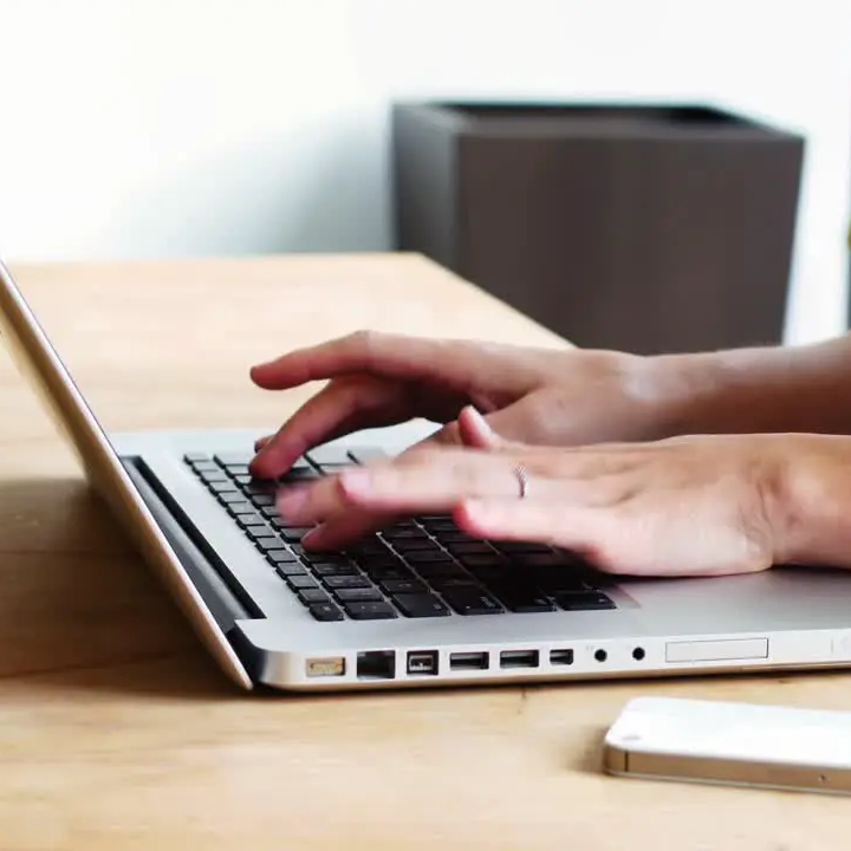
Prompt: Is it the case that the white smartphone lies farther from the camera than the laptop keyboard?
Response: no

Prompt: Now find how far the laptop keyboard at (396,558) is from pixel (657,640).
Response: about 12.7 centimetres

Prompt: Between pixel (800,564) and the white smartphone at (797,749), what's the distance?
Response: about 17.4 centimetres

